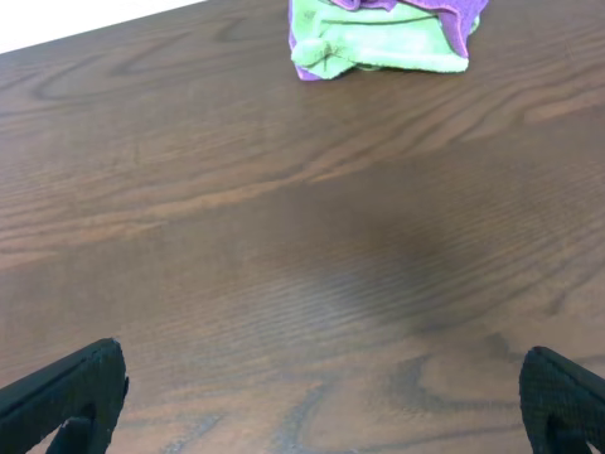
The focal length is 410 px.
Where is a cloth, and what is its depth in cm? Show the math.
Pixel: (366, 38)
Edge pixels: (290, 39), (445, 39)
Size in pixels = 445 - 290 = 155 px
Real size ~ 16.3 cm
Distance from the camera = focal length * real size / size in pixels = 410 * 16.3 / 155 = 43.1 cm
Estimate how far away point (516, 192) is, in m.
0.366
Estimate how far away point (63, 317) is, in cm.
35.0
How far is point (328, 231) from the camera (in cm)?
36.5
